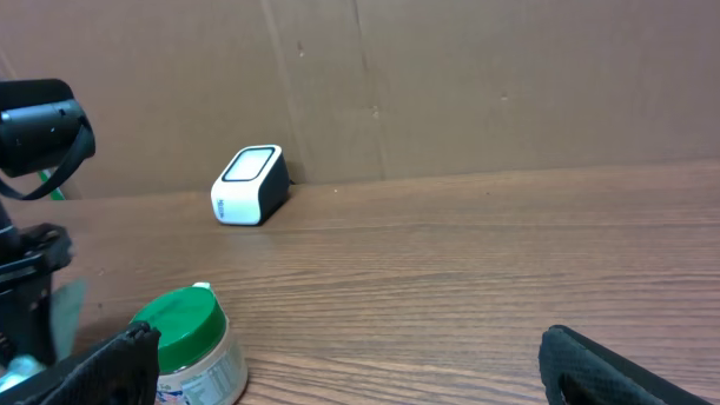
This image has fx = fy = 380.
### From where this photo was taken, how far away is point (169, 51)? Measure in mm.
654 mm.

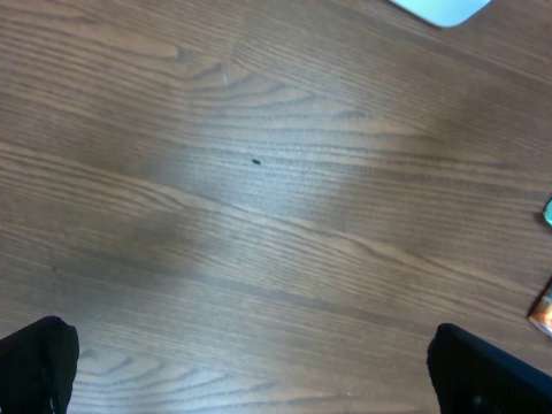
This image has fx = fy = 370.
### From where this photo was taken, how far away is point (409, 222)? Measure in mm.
396 mm.

